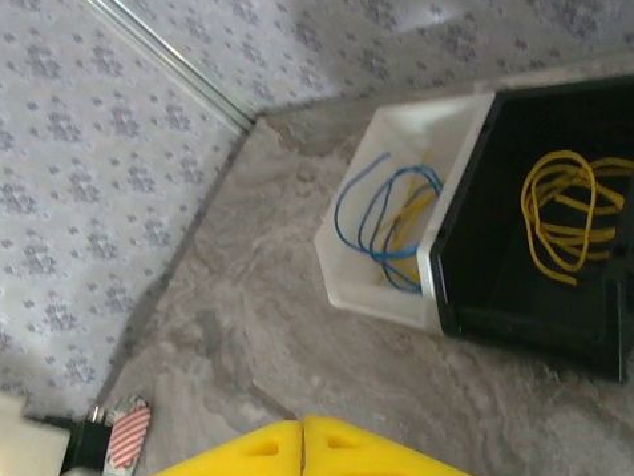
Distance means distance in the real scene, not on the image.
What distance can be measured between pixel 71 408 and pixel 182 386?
0.818 ft

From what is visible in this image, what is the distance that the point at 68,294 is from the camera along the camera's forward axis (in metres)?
0.726

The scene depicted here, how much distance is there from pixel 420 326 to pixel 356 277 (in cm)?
9.3

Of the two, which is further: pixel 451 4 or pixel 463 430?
pixel 451 4

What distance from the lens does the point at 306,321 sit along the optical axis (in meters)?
0.525

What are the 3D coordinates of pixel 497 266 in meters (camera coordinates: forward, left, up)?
(0.400, -0.138, -0.022)

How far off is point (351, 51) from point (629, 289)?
1.421 feet

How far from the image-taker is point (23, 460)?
123mm

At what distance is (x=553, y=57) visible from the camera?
1.636 ft

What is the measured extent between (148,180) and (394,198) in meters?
0.450

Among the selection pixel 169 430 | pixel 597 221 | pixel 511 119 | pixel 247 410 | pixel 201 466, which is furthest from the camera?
pixel 169 430

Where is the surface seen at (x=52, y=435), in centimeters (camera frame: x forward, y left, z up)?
(13.1, 6.9, -5.2)

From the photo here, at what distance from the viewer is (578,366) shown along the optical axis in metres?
0.306

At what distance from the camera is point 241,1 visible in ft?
2.043

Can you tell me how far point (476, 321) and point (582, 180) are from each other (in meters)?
0.130

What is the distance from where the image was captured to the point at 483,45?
1.716 feet

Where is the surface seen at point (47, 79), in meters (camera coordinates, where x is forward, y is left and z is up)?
(0.688, 0.365, 0.215)

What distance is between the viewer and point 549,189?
0.405 metres

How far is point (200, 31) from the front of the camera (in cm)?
71.8

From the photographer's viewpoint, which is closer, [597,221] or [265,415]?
[597,221]

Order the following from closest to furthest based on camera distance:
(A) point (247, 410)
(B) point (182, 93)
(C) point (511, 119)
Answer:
1. (C) point (511, 119)
2. (A) point (247, 410)
3. (B) point (182, 93)

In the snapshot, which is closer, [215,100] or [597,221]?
[597,221]

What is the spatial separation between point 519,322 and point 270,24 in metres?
0.478
